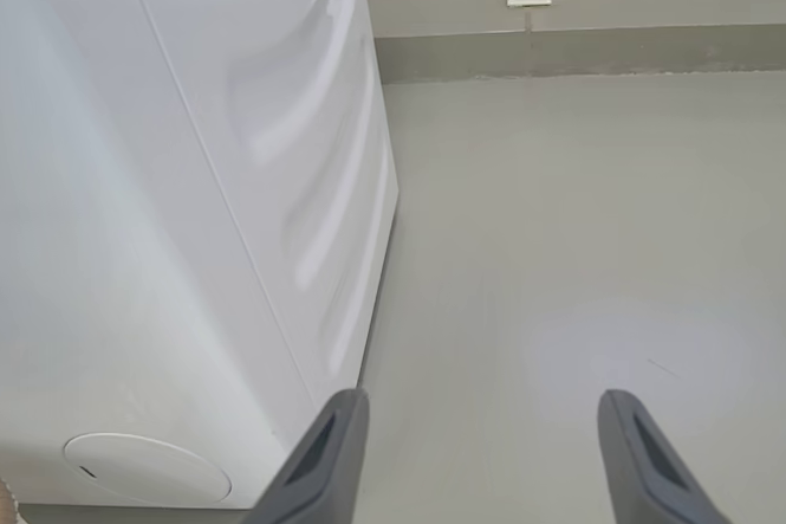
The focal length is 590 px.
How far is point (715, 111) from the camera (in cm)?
83.0
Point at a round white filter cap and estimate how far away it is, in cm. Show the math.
Location: (147, 467)
Opposite edges: (63, 451), (228, 492)
Size in pixels = √((228 - 63)² + (492 - 451)²) = 170 px
Actual size ≈ 10.5 cm
Distance from the camera = focal length × actual size / size in pixels = 590 × 10.5 / 170 = 36.4 cm
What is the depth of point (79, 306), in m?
0.263
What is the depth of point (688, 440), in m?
0.467
